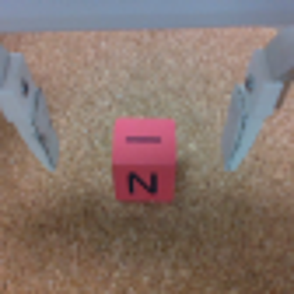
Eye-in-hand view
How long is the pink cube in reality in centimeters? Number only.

4.5

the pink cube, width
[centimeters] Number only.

2.9

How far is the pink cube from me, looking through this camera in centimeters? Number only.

18.1

